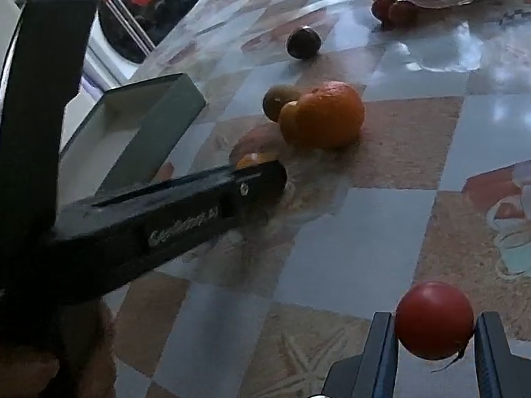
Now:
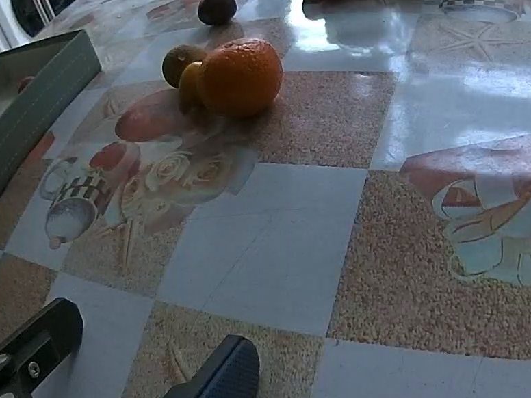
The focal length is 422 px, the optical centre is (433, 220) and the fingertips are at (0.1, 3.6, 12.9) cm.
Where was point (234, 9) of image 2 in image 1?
[319, 43]
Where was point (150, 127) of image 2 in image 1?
[258, 158]
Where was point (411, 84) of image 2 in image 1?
[473, 106]
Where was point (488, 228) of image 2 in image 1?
[530, 236]
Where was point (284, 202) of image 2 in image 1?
[371, 221]
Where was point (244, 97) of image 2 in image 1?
[333, 135]
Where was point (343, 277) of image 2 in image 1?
[415, 279]
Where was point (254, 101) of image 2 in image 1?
[342, 137]
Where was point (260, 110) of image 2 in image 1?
[348, 142]
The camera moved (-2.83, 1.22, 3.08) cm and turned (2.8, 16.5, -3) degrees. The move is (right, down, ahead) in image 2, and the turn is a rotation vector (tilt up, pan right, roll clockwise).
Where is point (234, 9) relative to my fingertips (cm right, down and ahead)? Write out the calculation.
In image 1: (319, 43)
Lens distortion: too large to triangulate
Estimated depth ≈ 23.0 cm
Right of the camera ≈ -13.1 cm
Down from the camera ≈ -13.9 cm
From the fingertips = (right, down, depth) − fingertips = (-13.1, -13.9, 23.0) − (0.1, 3.6, 12.9) = (-13.2, -17.5, 10.1) cm
Is that point where the fingertips would close? no
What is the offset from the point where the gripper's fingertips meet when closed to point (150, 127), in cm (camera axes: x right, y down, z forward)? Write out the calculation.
In image 1: (258, 158)
Lens distortion: too large to triangulate
Estimated depth ≈ 17.5 cm
Right of the camera ≈ -14.3 cm
Down from the camera ≈ -4.7 cm
From the fingertips = (right, down, depth) − fingertips = (-14.3, -4.7, 17.5) − (0.1, 3.6, 12.9) = (-14.4, -8.3, 4.6) cm
Is that point where the fingertips would close? no
